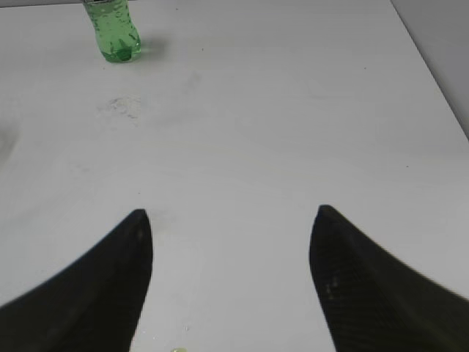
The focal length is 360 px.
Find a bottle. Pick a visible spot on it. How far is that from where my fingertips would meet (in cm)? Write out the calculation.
Where the fingertips would meet: at (232, 238), depth ≈ 12.1 cm
Bottle: at (118, 38), depth ≈ 50.5 cm
Ahead = object depth − fingertip depth = 50.5 − 12.1 = 38.4 cm
Right of the fingertips ≈ -16.3 cm
Down from the fingertips ≈ -19.9 cm
Total distance = √(ahead² + right² + down²) = √(38.4² + (-16.3)² + (-19.9)²) = 46.2 cm
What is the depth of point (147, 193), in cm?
39.5
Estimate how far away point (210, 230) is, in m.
0.367
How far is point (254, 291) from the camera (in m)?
0.330
